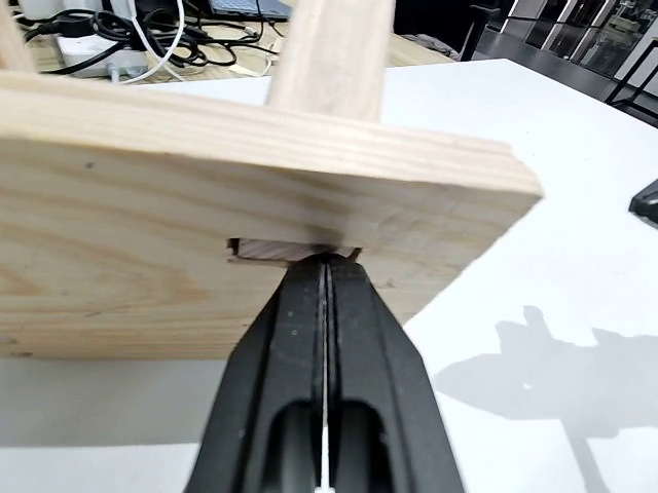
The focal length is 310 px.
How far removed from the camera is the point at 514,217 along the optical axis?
90 millimetres

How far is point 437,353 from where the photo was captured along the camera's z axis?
20.0cm

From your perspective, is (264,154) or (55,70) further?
(55,70)

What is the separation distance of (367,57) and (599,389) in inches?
9.71

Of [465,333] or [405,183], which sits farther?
[465,333]

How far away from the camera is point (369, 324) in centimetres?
6.5

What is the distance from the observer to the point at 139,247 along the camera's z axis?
0.083 meters

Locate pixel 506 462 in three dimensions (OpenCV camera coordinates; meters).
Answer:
(0.094, 0.110, 0.164)

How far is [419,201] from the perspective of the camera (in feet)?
0.262

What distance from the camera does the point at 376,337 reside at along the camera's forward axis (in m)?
0.063

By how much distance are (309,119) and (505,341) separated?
21.2 cm

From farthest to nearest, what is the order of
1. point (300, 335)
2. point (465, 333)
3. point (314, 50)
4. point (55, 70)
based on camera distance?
point (55, 70) > point (465, 333) > point (314, 50) > point (300, 335)

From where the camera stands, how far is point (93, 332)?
13.2 cm

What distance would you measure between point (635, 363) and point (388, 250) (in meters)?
0.253

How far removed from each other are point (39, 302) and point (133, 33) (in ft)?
1.345

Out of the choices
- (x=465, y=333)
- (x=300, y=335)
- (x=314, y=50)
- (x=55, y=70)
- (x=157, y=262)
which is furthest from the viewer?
(x=55, y=70)

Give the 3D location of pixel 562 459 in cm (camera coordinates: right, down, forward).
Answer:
(12.9, 11.3, 17.0)

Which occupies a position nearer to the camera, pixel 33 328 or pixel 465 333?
pixel 33 328

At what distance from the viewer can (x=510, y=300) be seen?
0.244 meters

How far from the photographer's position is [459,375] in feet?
0.632

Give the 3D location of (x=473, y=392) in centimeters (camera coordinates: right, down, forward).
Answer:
(8.8, 8.4, 18.7)

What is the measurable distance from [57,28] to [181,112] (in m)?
0.503

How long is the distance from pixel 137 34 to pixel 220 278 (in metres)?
0.427
